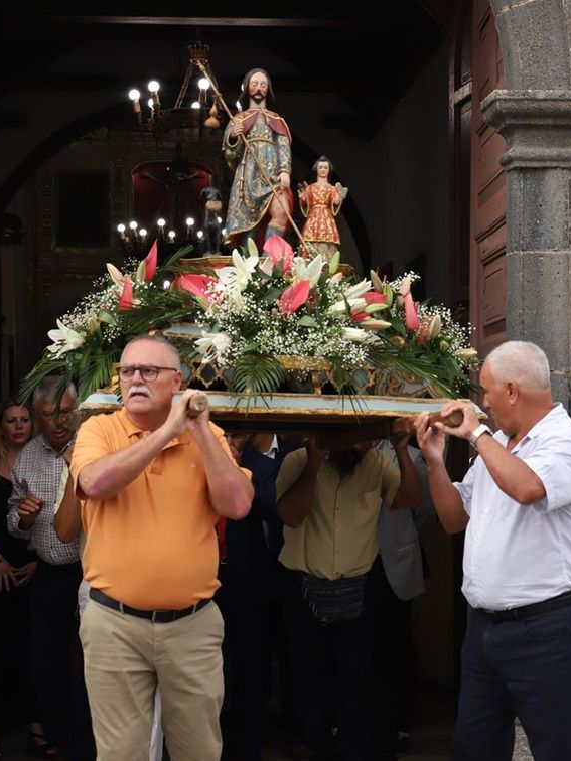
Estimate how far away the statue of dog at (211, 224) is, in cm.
585.2
